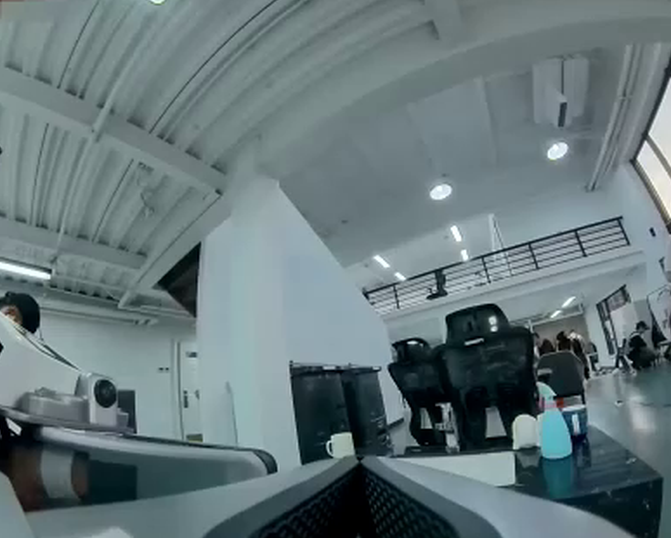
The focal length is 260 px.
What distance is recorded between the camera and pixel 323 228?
7.19 metres

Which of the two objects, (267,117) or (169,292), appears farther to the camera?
(169,292)

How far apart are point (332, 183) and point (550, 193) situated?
5304 mm

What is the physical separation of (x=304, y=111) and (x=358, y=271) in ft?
20.98

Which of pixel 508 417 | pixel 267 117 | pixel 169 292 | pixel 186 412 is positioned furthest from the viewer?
pixel 186 412

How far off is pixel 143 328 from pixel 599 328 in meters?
10.70

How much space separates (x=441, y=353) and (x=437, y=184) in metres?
5.52

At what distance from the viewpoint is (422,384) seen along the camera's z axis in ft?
5.30

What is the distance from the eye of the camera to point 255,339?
1297 millimetres

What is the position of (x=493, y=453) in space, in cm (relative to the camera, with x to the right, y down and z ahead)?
(48.8, 55.6, 58.6)

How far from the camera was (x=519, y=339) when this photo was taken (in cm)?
98.6

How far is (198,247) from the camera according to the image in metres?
2.71

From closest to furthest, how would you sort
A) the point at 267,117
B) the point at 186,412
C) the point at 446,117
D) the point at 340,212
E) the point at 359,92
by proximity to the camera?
the point at 359,92, the point at 267,117, the point at 186,412, the point at 446,117, the point at 340,212

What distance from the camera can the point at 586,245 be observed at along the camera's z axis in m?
4.53

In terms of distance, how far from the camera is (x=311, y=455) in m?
1.38

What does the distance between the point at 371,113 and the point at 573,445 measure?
1815 mm

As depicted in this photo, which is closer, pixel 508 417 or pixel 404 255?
pixel 508 417

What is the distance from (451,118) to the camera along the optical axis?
180.18 inches

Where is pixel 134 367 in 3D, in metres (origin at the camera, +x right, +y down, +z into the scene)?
(-3.399, 1.424, 3.659)

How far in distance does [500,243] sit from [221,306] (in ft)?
21.33

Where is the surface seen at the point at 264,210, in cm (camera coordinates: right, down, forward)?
(-45.4, -37.8, 171.3)

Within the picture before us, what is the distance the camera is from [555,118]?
3565mm

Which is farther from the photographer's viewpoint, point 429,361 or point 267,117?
point 267,117
